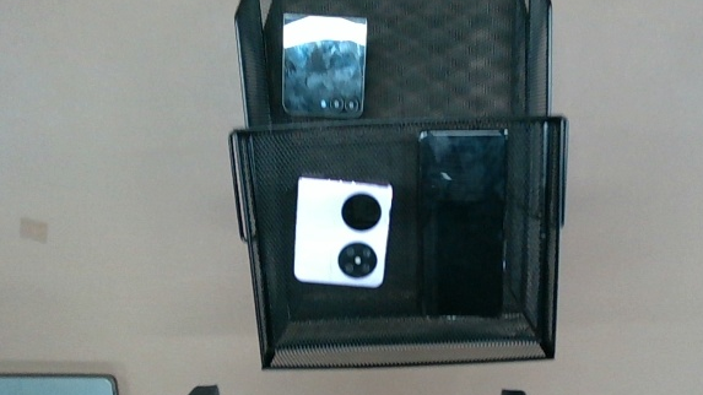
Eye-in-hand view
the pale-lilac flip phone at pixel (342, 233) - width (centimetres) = 7
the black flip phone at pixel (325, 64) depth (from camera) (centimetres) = 41
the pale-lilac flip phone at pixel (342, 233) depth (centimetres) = 38
